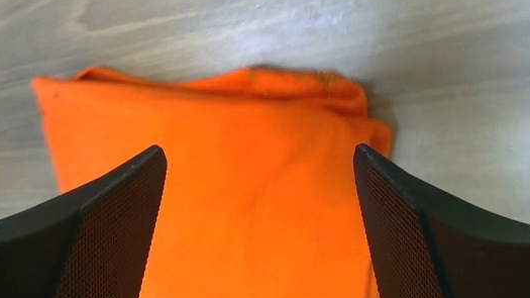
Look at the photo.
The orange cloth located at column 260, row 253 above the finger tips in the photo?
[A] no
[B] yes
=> [A]
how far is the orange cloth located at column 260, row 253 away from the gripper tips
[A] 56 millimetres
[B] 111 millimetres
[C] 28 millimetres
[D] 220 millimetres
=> [B]
